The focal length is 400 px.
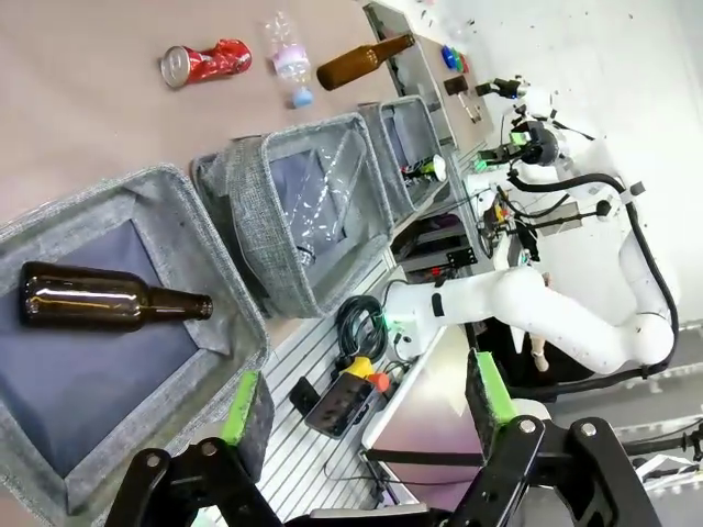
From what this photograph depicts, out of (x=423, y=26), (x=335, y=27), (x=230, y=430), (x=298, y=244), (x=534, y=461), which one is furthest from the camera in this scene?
(x=423, y=26)

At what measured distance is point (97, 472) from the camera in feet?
0.893

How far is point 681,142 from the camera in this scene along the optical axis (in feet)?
7.133

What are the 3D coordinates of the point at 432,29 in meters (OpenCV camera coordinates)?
(0.453, -1.348, 1.924)

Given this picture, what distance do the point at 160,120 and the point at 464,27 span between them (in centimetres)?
310.3

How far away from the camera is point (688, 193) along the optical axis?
7.542 ft

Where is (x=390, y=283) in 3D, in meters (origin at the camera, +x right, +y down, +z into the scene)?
(0.102, 0.038, 1.038)

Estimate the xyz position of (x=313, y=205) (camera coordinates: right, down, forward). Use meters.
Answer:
(-0.057, -0.097, 0.598)

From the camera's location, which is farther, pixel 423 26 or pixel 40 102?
pixel 423 26

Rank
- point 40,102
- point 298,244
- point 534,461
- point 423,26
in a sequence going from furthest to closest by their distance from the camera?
point 423,26 → point 298,244 → point 40,102 → point 534,461

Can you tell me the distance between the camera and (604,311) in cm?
310.0

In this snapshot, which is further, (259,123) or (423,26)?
(423,26)

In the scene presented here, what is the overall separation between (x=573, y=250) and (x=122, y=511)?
357.6cm

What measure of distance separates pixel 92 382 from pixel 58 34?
1.202ft

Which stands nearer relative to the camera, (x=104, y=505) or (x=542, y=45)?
(x=104, y=505)

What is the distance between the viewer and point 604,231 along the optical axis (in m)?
2.845

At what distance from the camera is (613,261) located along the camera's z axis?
2902 millimetres

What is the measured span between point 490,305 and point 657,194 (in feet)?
9.072

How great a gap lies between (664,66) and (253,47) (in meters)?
3.093

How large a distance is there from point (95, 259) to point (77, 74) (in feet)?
0.669

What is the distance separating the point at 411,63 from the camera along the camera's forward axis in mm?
1649

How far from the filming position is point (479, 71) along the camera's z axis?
2821 mm

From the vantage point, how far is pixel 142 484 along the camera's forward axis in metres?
0.080
